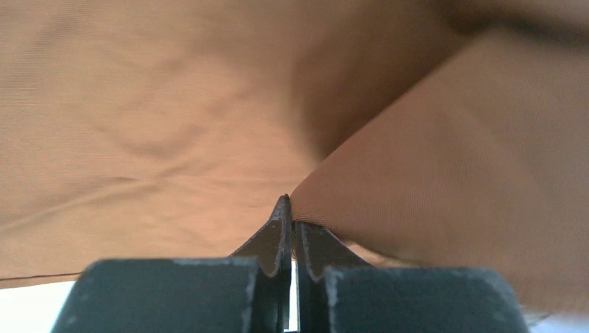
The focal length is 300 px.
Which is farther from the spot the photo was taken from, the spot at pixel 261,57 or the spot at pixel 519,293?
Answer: the spot at pixel 519,293
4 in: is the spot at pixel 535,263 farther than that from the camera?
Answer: yes
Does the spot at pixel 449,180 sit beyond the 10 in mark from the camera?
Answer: no
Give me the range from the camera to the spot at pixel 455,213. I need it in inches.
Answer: approx. 5.7 in
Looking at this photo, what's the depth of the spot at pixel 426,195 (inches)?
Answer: approx. 5.6 in
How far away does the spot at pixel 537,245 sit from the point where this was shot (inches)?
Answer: approx. 6.0 in
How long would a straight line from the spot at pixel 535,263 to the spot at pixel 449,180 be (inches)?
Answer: approx. 2.6 in
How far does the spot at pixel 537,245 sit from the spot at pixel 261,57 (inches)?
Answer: approx. 6.6 in
